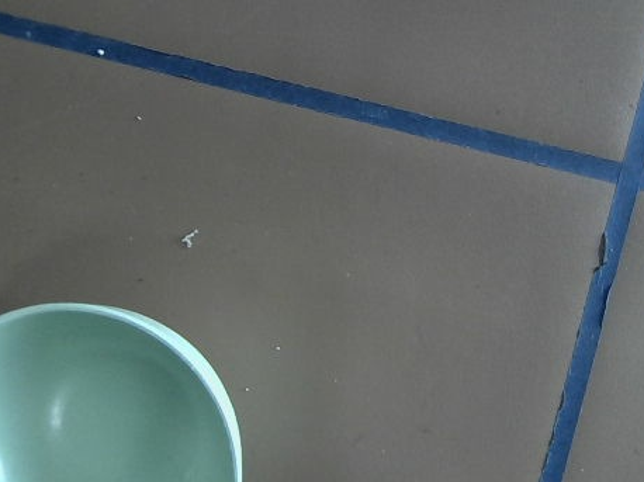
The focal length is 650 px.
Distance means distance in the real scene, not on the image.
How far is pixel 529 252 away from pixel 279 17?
159 mm

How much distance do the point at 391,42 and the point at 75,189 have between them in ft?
0.534

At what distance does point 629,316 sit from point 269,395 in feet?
0.565

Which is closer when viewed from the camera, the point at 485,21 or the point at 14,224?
the point at 485,21

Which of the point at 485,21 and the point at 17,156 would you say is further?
the point at 17,156

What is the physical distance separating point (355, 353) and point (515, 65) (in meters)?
0.153

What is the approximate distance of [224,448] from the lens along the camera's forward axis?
28.9 cm

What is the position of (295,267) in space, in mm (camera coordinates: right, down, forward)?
(-12, 12, 307)

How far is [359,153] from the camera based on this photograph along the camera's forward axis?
11.79 inches

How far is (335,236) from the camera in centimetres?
30.4

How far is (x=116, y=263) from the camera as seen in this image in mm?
315

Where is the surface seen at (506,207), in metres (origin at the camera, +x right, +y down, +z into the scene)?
(0.086, -0.015, 0.295)

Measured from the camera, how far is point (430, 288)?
302 millimetres

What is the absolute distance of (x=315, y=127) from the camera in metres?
0.300

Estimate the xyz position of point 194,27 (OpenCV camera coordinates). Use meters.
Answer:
(-0.059, -0.099, 0.301)

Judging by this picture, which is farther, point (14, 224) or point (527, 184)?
point (14, 224)

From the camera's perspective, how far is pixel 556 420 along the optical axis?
30.3 cm

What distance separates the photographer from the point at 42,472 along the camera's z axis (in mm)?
312

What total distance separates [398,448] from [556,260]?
0.115 metres

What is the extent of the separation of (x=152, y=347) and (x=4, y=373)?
6.0 cm

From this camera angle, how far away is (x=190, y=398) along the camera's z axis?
0.305 meters
